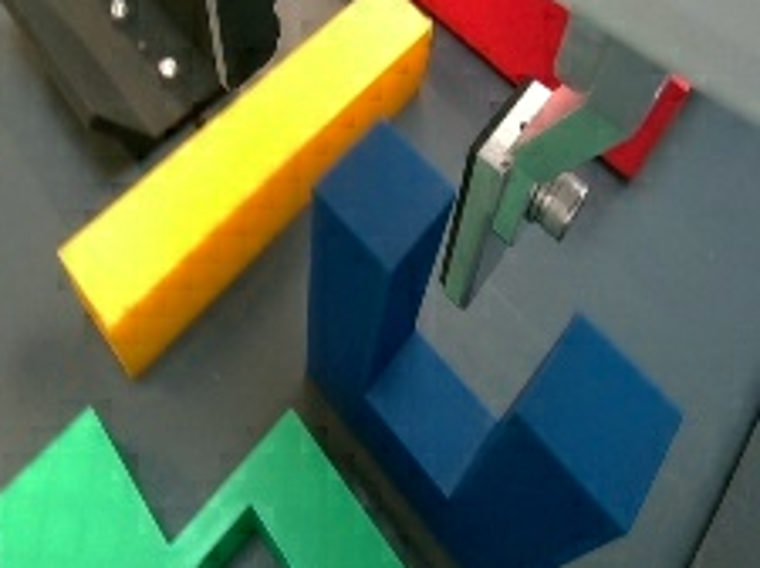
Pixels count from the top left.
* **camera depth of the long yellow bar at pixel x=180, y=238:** 22 cm
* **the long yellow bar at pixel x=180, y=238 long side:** 19 cm
